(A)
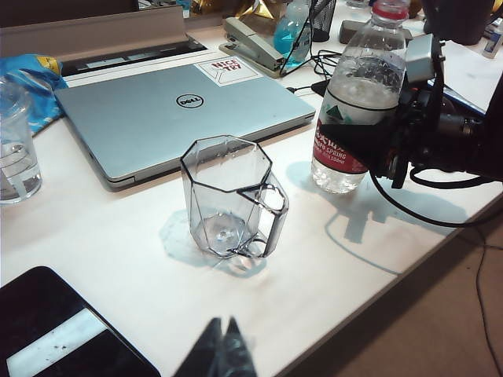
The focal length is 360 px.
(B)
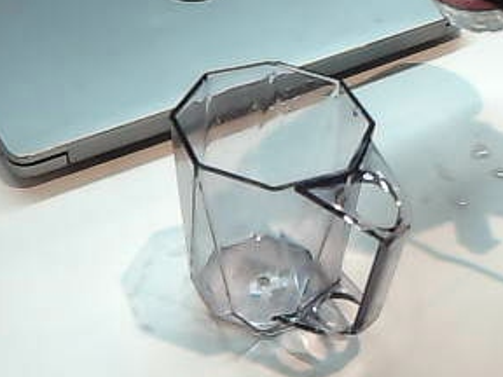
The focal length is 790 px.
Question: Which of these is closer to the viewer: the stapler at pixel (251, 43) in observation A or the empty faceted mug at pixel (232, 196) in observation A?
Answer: the empty faceted mug

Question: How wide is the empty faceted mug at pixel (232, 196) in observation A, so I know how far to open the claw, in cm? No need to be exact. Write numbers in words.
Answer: nine centimetres

